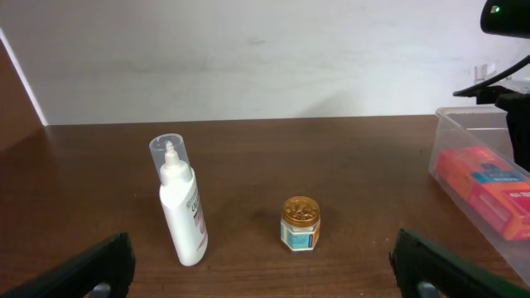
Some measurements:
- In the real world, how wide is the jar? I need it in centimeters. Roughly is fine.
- about 4 centimeters
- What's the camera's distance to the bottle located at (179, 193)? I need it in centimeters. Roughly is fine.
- about 24 centimeters
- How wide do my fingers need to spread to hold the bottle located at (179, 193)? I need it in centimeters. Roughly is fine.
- about 3 centimeters
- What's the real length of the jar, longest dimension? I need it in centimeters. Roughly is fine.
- about 6 centimeters
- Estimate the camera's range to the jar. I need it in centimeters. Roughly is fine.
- about 28 centimeters
